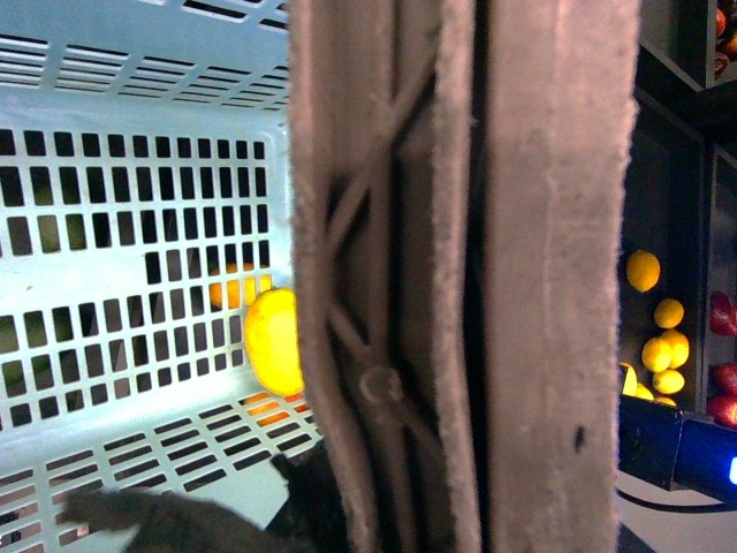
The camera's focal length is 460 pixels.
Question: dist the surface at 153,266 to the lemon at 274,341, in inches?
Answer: 3.8 in.

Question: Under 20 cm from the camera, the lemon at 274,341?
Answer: No.

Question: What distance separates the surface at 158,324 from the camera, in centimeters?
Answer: 31.3 cm.

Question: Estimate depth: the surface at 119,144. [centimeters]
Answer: 28.8 cm.

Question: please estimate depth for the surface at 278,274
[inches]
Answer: 14.1 in.

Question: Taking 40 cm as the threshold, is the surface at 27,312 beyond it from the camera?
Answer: No.

